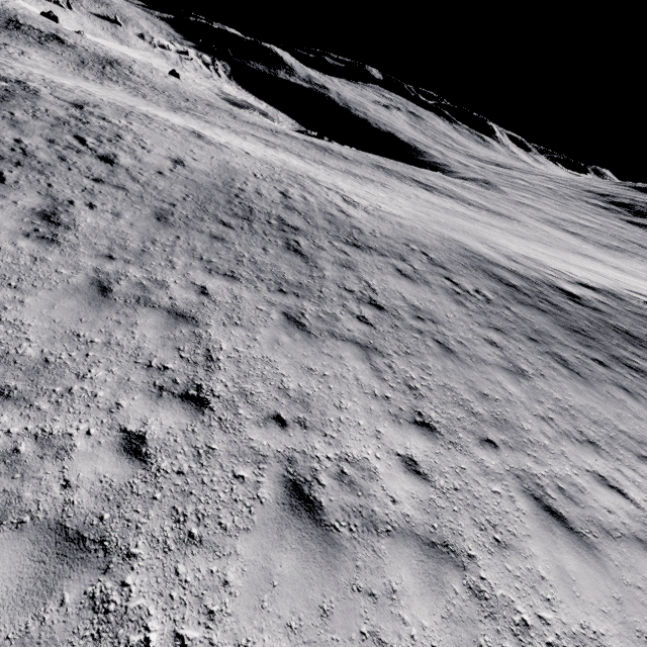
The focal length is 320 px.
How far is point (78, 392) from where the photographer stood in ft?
15.3

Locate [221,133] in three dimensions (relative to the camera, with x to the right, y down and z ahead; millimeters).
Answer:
(-9535, -17789, 30359)

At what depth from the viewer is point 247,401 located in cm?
538

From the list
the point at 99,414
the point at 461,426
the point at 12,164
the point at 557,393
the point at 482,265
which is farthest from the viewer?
the point at 482,265

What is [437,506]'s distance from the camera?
476 centimetres

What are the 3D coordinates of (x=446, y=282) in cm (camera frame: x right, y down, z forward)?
(468, -156, 1234)

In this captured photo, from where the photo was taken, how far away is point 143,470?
159 inches

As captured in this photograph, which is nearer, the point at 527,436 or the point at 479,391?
the point at 527,436

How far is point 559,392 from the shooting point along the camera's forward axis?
8375mm

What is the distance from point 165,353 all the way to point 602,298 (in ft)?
65.1

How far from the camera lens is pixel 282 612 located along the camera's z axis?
10.8 ft

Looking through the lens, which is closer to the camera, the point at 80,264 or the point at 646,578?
the point at 646,578

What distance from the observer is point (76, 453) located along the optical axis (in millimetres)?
3994

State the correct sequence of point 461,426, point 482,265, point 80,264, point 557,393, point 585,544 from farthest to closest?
point 482,265 > point 557,393 > point 80,264 > point 461,426 > point 585,544

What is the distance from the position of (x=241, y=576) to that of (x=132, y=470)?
5.95 feet

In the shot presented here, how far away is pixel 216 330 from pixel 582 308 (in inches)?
612

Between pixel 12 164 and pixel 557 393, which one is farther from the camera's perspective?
pixel 12 164

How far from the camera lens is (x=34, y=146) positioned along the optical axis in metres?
11.2

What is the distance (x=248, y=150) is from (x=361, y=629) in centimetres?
2708

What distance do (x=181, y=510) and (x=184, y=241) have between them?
740cm

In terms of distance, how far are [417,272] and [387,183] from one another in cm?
3319

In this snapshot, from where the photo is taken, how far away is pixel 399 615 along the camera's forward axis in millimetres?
3539

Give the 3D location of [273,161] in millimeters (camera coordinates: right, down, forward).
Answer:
(-3587, -11630, 23188)
